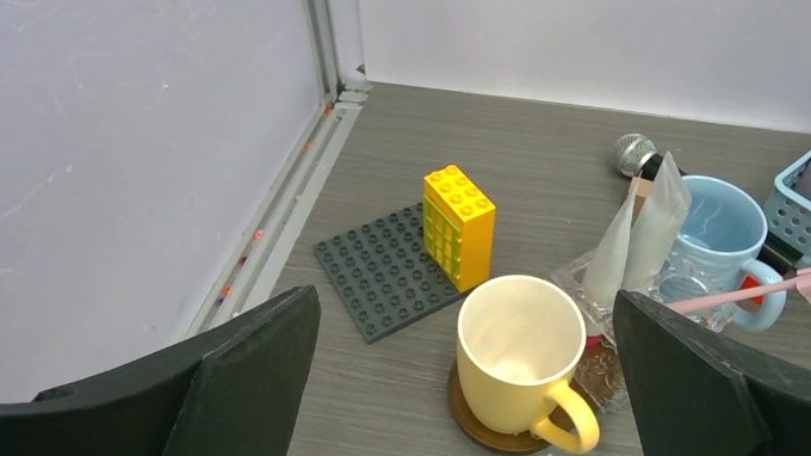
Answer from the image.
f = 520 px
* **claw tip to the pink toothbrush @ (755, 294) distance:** 26.6 cm
